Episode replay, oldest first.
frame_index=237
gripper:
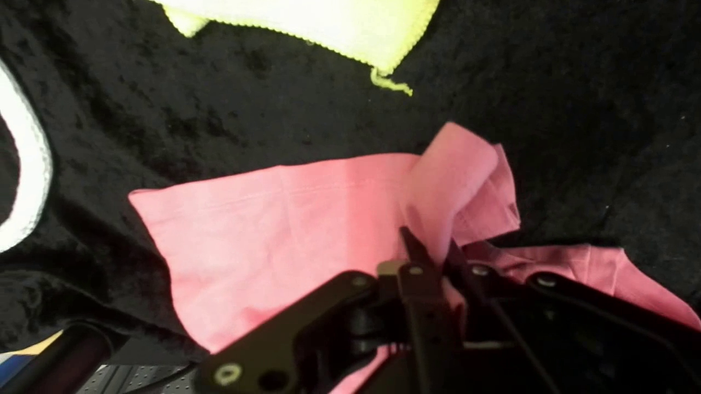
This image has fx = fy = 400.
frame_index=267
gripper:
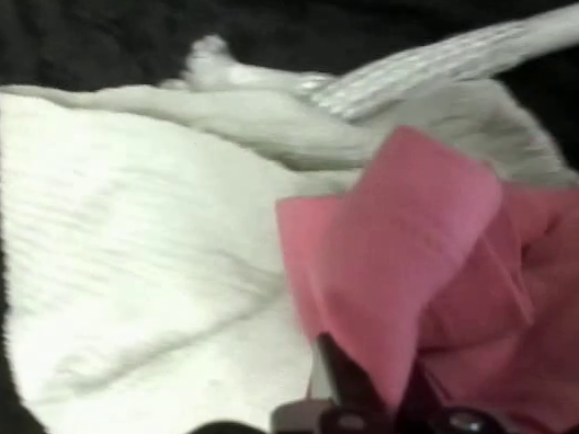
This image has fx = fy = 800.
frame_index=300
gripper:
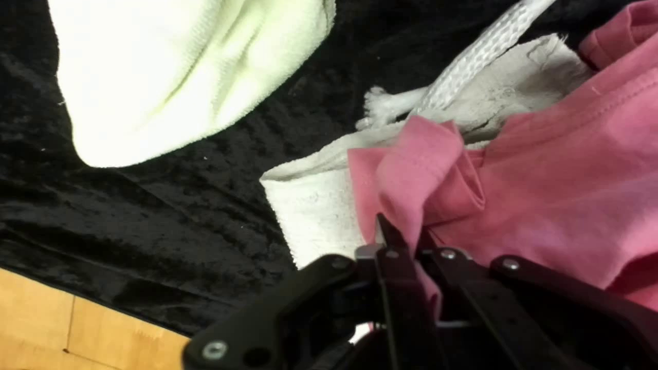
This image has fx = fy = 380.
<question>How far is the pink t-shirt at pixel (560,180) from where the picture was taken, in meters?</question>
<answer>0.159 meters</answer>
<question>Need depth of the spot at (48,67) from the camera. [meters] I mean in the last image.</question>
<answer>0.223 meters</answer>
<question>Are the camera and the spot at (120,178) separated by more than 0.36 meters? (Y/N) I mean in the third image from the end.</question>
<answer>N</answer>
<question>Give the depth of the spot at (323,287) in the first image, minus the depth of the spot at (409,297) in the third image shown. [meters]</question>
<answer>0.022 meters</answer>
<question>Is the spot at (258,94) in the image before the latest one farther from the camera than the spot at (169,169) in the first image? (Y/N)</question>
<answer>Y</answer>
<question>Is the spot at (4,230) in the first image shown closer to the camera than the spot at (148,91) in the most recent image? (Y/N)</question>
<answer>N</answer>
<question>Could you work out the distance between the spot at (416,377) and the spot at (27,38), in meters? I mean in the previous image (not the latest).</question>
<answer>0.184 meters</answer>
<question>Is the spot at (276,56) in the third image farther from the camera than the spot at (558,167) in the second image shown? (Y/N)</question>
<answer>N</answer>
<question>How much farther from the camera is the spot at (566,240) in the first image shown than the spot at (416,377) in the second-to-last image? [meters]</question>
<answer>0.057 meters</answer>
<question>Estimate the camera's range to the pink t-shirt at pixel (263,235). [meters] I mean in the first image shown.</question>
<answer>0.224 meters</answer>
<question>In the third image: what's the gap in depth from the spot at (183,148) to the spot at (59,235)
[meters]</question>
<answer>0.037 meters</answer>
